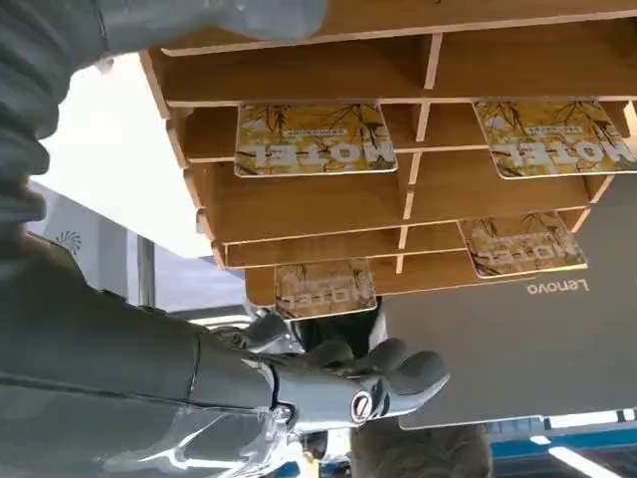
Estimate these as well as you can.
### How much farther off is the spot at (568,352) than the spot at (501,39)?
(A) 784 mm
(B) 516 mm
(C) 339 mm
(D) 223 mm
D

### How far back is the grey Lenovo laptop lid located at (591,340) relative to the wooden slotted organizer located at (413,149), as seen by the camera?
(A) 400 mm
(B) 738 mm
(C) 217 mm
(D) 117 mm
C

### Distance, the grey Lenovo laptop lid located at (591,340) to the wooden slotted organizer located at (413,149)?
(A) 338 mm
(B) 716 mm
A

